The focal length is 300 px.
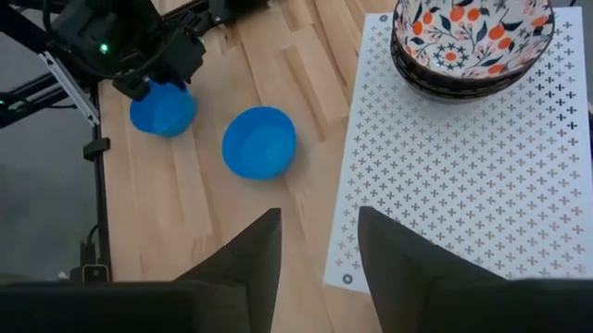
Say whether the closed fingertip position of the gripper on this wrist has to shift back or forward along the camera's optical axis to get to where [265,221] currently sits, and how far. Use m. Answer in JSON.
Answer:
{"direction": "back", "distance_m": 0.018}

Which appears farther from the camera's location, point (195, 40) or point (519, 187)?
point (195, 40)

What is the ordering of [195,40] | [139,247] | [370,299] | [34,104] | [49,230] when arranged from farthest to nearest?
1. [49,230]
2. [34,104]
3. [139,247]
4. [195,40]
5. [370,299]

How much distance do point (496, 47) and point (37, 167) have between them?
7.759 ft

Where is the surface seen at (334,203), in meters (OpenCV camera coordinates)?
(0.060, 0.053, 0.444)

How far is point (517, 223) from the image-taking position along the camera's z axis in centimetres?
26.2

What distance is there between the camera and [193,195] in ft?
1.669

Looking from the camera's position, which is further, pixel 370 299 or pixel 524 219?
pixel 370 299

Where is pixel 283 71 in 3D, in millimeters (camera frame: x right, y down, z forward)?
(-17, -175, 538)

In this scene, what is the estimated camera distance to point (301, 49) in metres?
0.544

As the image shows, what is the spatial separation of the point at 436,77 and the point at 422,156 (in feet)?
0.292

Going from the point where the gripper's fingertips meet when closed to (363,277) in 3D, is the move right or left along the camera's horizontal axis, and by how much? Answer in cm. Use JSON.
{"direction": "right", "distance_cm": 5.5}

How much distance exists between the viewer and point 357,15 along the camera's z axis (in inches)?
21.08

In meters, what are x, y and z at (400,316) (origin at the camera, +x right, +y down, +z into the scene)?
(0.026, 0.037, 0.073)

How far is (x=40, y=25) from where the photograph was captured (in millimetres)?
531

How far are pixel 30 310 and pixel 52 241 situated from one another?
6.871 feet

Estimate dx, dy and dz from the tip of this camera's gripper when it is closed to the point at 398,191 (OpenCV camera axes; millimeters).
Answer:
(94, 4, 187)

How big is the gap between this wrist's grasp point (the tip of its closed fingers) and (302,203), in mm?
349

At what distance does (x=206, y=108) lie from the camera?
1.831ft

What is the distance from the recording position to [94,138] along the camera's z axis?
60.6 centimetres

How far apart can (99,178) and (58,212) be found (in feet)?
4.877

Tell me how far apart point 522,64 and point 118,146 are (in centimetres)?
63.4

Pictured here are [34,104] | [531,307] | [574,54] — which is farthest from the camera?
[34,104]

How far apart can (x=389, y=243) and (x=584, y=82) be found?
1.115 feet

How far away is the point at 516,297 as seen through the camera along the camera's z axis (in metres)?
0.040

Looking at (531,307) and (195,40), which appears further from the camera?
(195,40)

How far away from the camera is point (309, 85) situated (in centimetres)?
51.7
